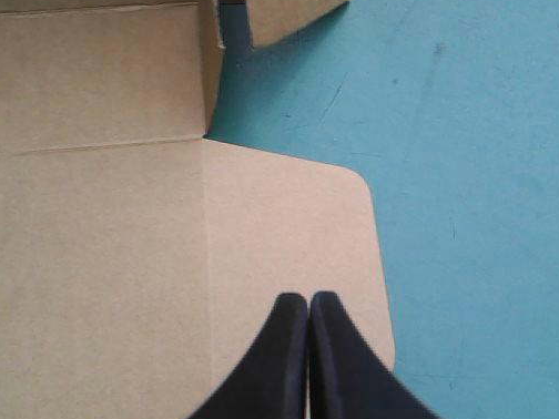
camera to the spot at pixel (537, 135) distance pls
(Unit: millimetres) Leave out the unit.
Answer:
333
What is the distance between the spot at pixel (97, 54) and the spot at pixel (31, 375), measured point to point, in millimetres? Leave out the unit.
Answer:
196
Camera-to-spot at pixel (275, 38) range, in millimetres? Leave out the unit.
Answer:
310
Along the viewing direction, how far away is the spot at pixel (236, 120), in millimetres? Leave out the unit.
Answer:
342
